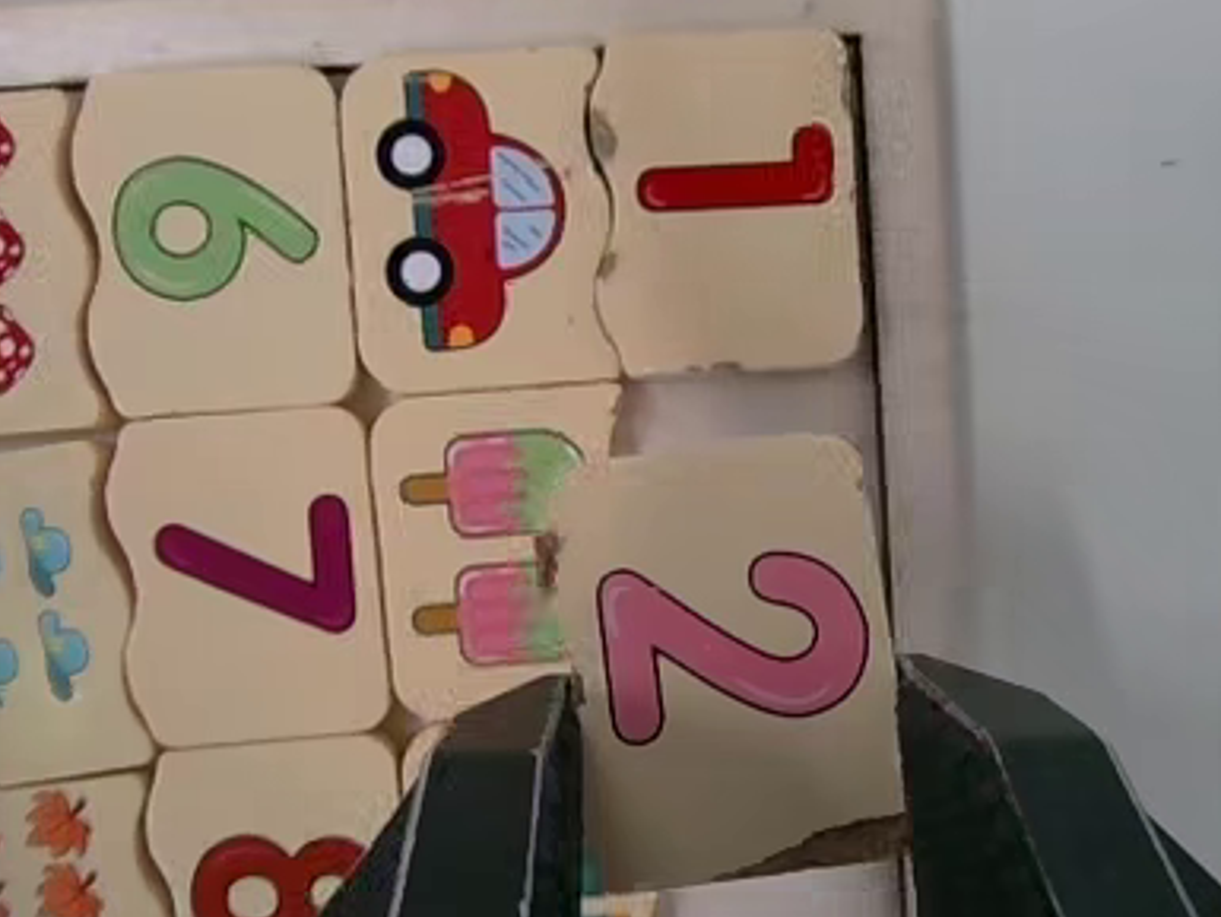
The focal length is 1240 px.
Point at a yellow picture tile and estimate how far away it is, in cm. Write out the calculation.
Location: (210, 169)
Edges: (200, 72), (227, 410)
Apparent size = √((227 − 200)² + (410 − 72)²) = 339 px
Actual size ≈ 3.5 cm
Distance from the camera = focal length × actual size / apparent size = 1240 × 3.5 / 339 = 12.8 cm
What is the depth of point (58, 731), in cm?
13.4
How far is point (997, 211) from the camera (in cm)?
13.5
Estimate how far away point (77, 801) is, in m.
0.135
